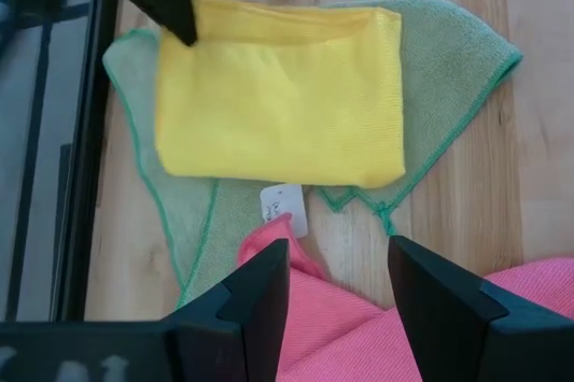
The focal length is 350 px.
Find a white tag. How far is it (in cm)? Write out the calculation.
Position in the image: (283, 195)
Edge pixels: (263, 214), (304, 209)
Size in pixels = √((304 - 263)² + (214 - 209)²) = 41 px
True size ≈ 3.5 cm
Depth = focal length × true size / size in pixels = 350 × 3.5 / 41 = 29.9 cm
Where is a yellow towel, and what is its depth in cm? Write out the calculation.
Position in the image: (278, 96)
Edge pixels: (156, 84), (401, 99)
Size in pixels = √((401 - 156)² + (99 - 84)²) = 245 px
True size ≈ 20.4 cm
Depth = focal length × true size / size in pixels = 350 × 20.4 / 245 = 29.1 cm
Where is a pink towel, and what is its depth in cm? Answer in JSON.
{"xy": [346, 344], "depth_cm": 27.1}
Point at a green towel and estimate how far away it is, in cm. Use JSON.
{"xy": [460, 58], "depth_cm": 26.6}
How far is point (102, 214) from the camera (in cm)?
36.8
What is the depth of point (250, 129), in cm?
28.4
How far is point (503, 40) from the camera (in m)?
0.25
